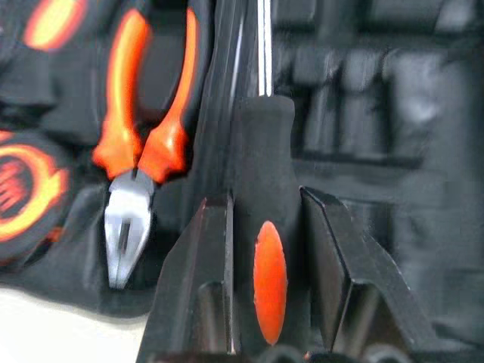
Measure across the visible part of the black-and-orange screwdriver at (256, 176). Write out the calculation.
True size ≈ 1.7 cm
Endpoints: (236, 177), (294, 176)
Size in the image = sqrt((294 - 236)^2 + (177 - 176)^2) = 58 px
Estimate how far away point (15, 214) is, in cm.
14.0
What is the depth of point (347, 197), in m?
0.14
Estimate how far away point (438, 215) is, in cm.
13.4
